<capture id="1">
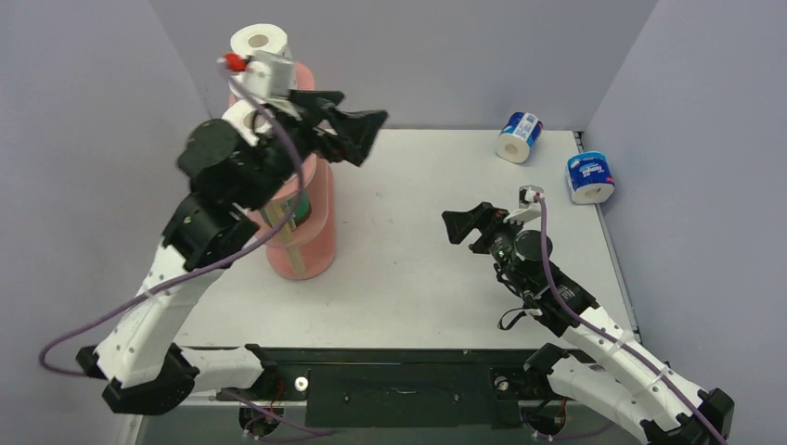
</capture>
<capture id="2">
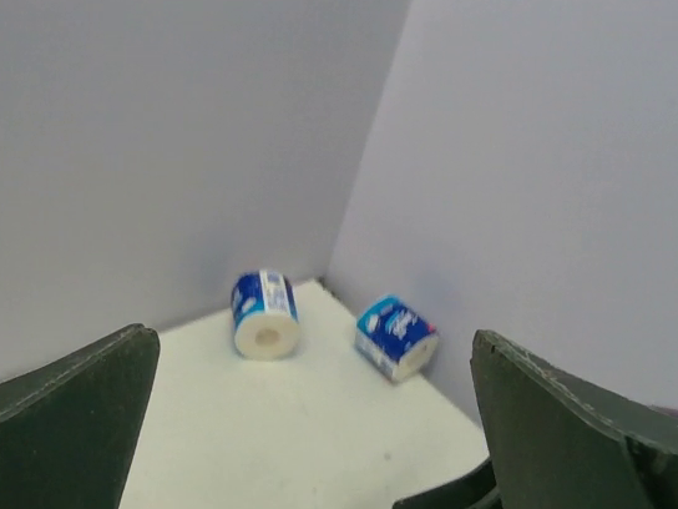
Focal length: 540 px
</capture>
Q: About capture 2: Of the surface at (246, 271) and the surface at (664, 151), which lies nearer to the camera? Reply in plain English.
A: Going with the surface at (664, 151).
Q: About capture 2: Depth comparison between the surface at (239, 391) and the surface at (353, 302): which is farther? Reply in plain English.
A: The surface at (353, 302) lies farther out.
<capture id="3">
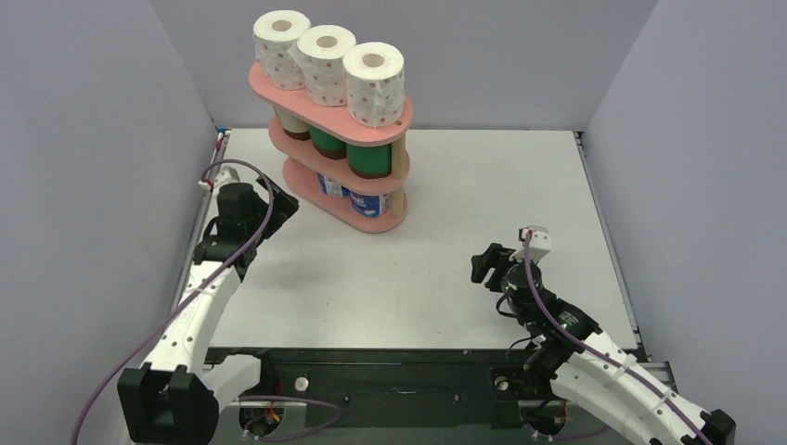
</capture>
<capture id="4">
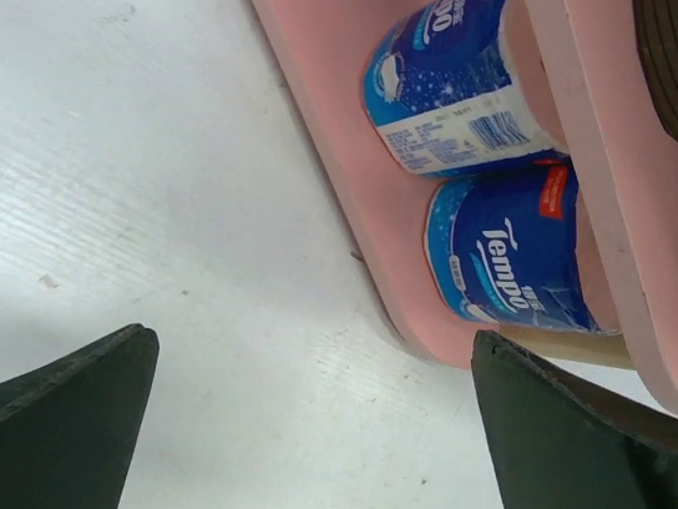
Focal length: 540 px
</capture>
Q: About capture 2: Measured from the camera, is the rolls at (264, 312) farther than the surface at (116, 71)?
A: yes
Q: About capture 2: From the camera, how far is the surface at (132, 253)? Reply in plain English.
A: I'd say 30.1 in.
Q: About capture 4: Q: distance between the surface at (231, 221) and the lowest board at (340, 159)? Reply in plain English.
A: I get 3.1 in.
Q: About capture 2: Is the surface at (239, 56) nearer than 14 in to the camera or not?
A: no
